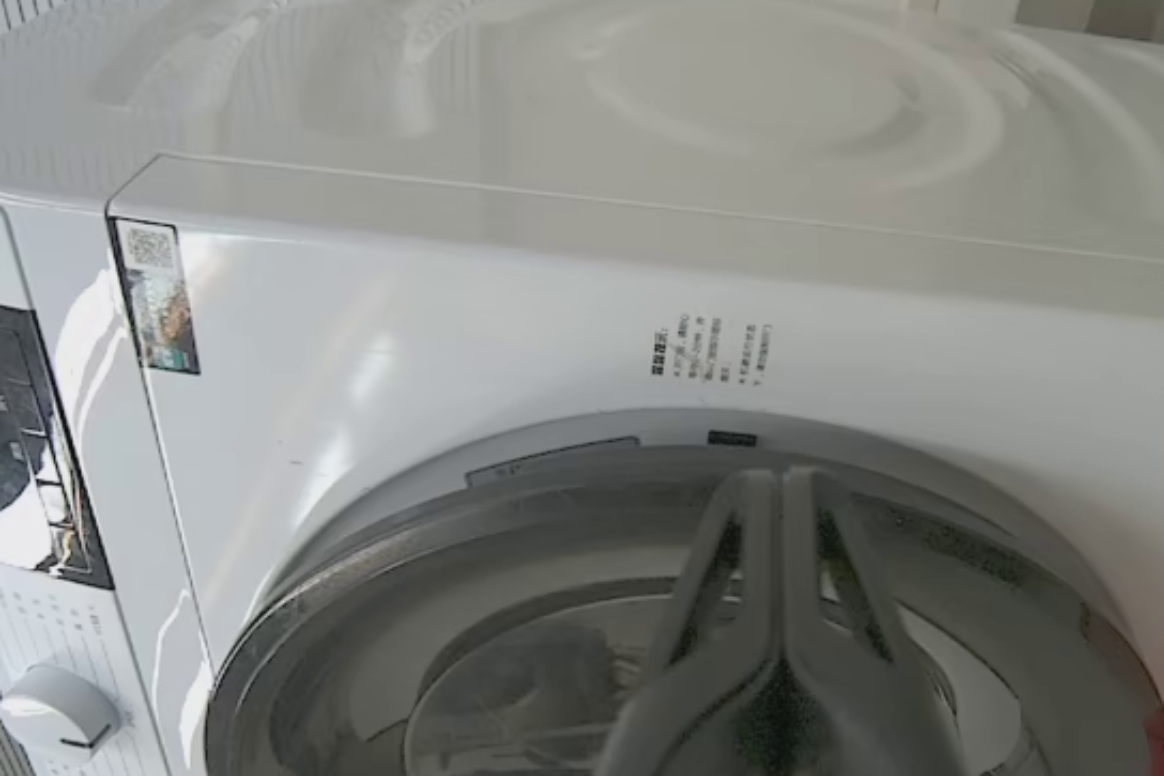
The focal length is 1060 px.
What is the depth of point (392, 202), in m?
0.402
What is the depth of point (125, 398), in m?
0.413
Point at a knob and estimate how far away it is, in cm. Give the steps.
Position in the image: (58, 715)
Edge pixels: (13, 684), (100, 743)
Apparent span = √((100 − 13)² + (743 − 684)²) = 105 px
Actual span ≈ 4.8 cm
Depth = focal length × actual span ÷ apparent span = 1060 × 4.8 ÷ 105 = 48.5 cm
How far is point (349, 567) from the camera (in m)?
0.413
